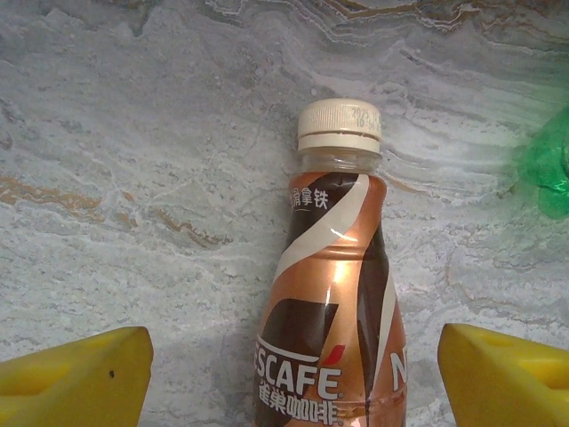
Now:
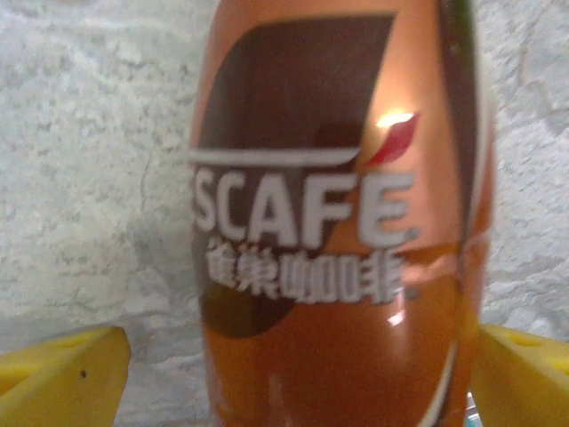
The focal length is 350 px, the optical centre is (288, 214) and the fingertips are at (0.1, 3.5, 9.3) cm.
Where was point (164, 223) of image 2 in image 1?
[232, 362]
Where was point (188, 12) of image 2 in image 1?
[263, 252]
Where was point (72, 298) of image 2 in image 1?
[167, 408]
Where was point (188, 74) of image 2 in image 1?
[259, 281]
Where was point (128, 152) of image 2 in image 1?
[219, 320]
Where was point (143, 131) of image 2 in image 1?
[230, 309]
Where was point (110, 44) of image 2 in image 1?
[222, 267]
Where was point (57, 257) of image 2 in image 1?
[165, 380]
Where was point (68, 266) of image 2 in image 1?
[170, 386]
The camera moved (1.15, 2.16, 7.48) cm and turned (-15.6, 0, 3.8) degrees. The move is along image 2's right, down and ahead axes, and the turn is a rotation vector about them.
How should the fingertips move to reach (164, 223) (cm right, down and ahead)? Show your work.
Same point in image 1: (232, 362)
Lens distortion: small
Without the rotation = (232, 362) rotated by (15.6, 0, -3.8) degrees = (242, 262)
Shift in x = 242 - 164 = 78 px
Pixels from centre = 242 - 288 = -46 px
Depth = (focal length * move right - pixels from centre * move ahead) / shift = (350 * 1.15 - (-46) * 7.48) / 78 = (402.5 - (-344.08)) / 78 = 746.58 / 78 = 9.6 cm
Right of the camera = (x - centre x) * depth / focal length = (164 - 288) * 9.6 / 350 = -3.4 cm
Down from the camera = (y - centre y) * depth / focal length = (223 - 214) * 9.6 / 350 = 0.2 cm
From the fingertips = (right, down, depth) - fingertips = (-3.4, 0.2, 9.6) - (0.1, 3.5, 9.3) = (-3.5, -3.3, 0.3) cm
Between the fingers? no
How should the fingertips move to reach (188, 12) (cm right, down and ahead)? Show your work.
Same point in image 1: (263, 252)
Lens distortion: small
Without the rotation = (263, 252) rotated by (15.6, 0, -3.8) degrees = (262, 158)
Shift in y = 158 - 12 = 146 px
Pixels from centre = 158 - 214 = -56 px
Depth = (focal length * move down - pixels from centre * move ahead) / shift = (350 * 2.16 - (-56) * 7.48) / 146 = (756 - (-418.88)) / 146 = 1174.88 / 146 = 8.0 cm
Right of the camera = (x - centre x) * depth / focal length = (188 - 288) * 8.0 / 350 = -2.3 cm
Down from the camera = (y - centre y) * depth / focal length = (12 - 214) * 8.0 / 350 = -4.6 cm
From the fingertips = (right, down, depth) - fingertips = (-2.3, -4.6, 8.0) - (0.1, 3.5, 9.3) = (-2.4, -8.1, -1.3) cm
Between the fingers? no
